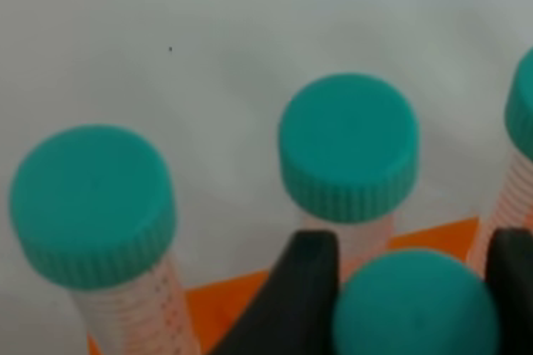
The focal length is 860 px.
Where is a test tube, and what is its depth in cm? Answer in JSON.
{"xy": [415, 332], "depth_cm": 10.2}
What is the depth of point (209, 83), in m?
0.269
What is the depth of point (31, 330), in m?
0.210
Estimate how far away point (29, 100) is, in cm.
25.7
